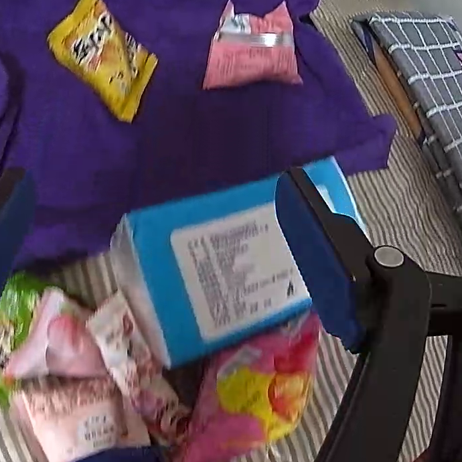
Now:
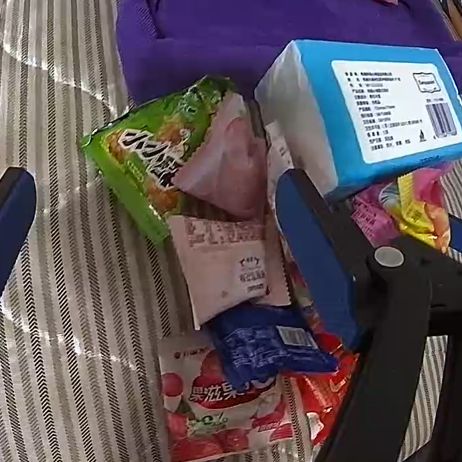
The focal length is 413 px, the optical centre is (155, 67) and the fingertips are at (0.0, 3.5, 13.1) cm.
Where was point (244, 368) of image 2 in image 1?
out of view
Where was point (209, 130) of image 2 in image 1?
[31, 328]
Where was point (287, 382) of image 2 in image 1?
out of view
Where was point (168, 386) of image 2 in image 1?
out of view
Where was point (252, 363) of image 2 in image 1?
out of view
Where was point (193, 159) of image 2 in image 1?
[20, 352]
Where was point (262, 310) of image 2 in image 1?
[113, 457]
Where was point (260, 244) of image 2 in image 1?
[108, 401]
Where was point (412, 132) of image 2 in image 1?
[277, 289]
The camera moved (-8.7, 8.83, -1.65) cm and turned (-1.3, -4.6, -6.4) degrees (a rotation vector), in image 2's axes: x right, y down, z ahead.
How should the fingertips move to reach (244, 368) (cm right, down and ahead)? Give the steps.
Same point in image 1: out of view, so can't triangulate
Depth by eye ≈ 13.9 cm
Right of the camera ≈ 3.8 cm
Down from the camera ≈ 12.9 cm
From the fingertips = (right, down, depth) - fingertips = (3.8, 12.9, 13.9) - (0.0, 3.5, 13.1) = (3.8, 9.4, 0.8) cm
Would the fingertips close on that exact spot? no
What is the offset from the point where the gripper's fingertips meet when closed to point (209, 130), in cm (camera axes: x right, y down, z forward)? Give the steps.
Same point in image 1: (31, 328)
Lens distortion: too large to triangulate
Depth by eye ≈ 19.0 cm
Right of the camera = (x - centre x) · depth / focal length = (209 - 155) · 19.0 / 413 = 2.5 cm
Down from the camera = (y - centre y) · depth / focal length = (130 - 67) · 19.0 / 413 = 2.9 cm
From the fingertips = (right, down, depth) - fingertips = (2.5, 2.9, 19.0) - (0.0, 3.5, 13.1) = (2.5, -0.6, 5.9) cm
Would the fingertips close on that exact spot? no
